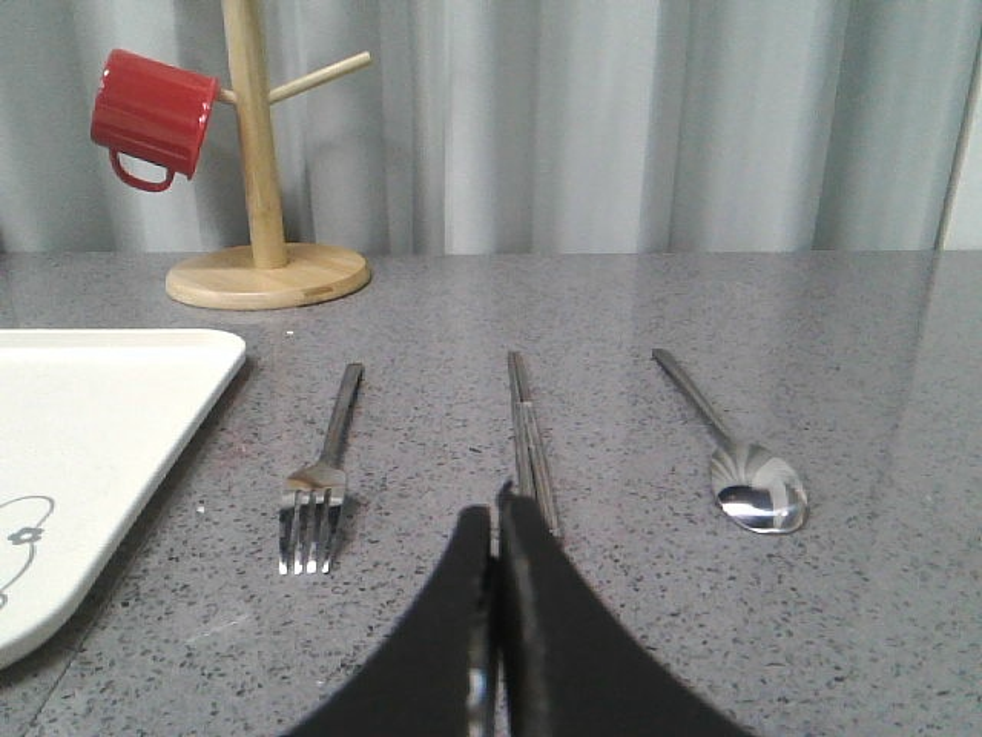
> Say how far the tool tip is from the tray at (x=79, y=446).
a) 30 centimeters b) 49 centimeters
a
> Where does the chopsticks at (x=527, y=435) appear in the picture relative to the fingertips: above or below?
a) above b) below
a
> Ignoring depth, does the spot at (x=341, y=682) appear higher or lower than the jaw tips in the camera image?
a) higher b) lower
b
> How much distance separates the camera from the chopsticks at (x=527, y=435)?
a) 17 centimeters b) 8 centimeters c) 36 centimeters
c
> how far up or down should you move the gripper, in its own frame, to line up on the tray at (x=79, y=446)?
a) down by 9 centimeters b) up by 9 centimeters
a
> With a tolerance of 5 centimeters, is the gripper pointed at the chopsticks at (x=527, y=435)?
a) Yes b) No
b
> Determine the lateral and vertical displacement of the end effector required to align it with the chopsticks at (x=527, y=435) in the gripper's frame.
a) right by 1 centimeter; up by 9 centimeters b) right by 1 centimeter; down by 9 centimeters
b
